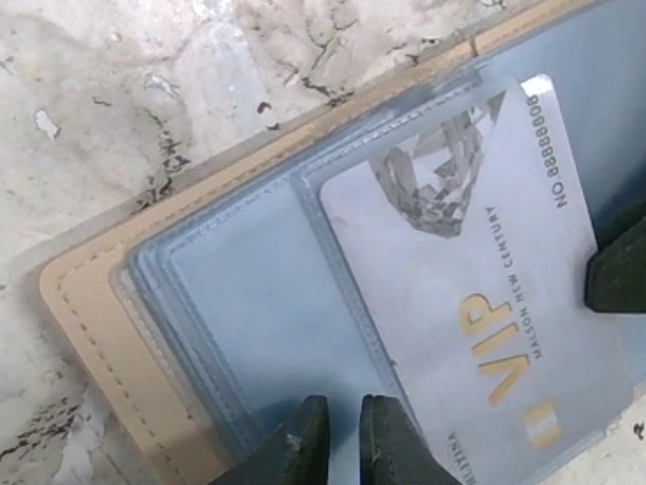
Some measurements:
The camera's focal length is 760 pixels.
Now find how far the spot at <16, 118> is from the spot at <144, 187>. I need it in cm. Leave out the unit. 2.4
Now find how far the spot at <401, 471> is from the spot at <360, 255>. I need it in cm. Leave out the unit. 5.8
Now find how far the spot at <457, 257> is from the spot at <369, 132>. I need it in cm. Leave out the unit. 3.1
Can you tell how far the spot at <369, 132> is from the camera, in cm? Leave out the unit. 15.2
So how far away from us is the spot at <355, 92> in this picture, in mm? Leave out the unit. 161
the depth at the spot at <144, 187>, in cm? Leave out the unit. 14.4
